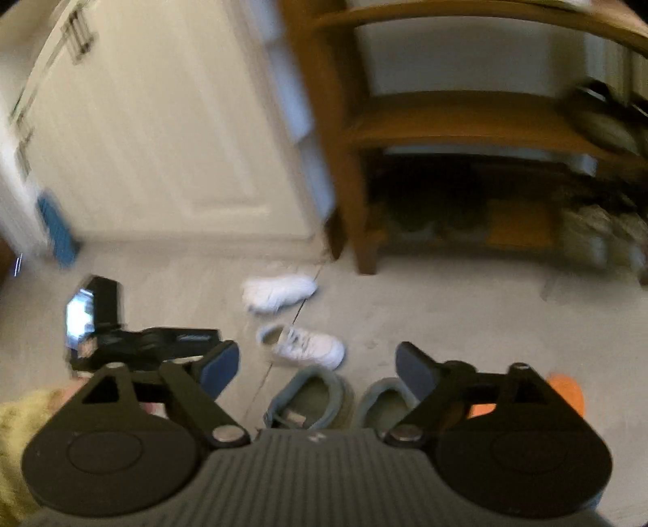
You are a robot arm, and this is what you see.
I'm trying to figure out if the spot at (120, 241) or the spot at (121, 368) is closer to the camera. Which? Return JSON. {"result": "spot at (121, 368)"}
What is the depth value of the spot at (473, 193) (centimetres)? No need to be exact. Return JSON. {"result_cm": 45}
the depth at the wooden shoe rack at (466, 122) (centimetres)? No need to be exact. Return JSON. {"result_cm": 35}
